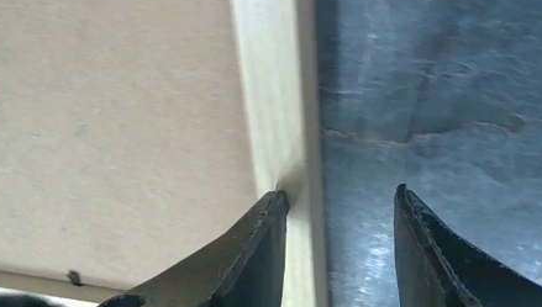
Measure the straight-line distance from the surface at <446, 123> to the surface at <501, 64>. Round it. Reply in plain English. The segment joining the surface at <446, 123> and the surface at <501, 64> has a length of 2 cm.
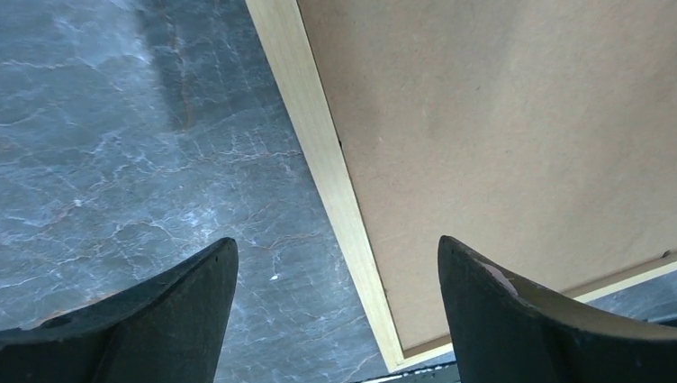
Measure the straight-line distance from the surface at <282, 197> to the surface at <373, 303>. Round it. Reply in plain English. The segment joining the surface at <282, 197> and the surface at <373, 303> has a length of 11 cm.
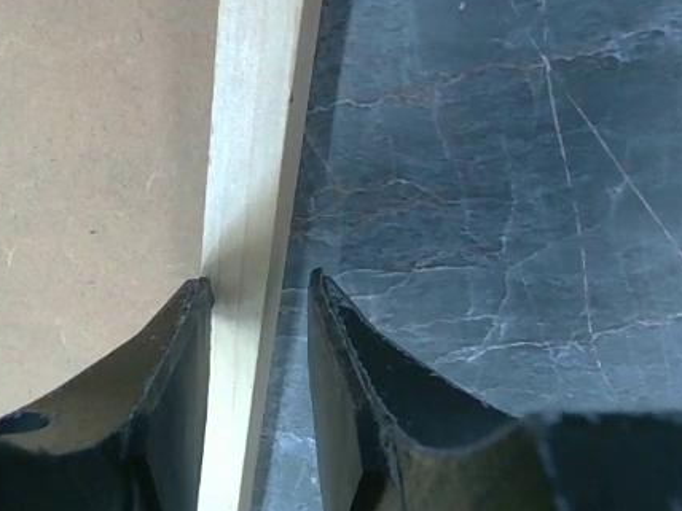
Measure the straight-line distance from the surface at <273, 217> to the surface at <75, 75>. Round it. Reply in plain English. The segment joining the surface at <273, 217> and the surface at <75, 75> has a length of 5 cm.
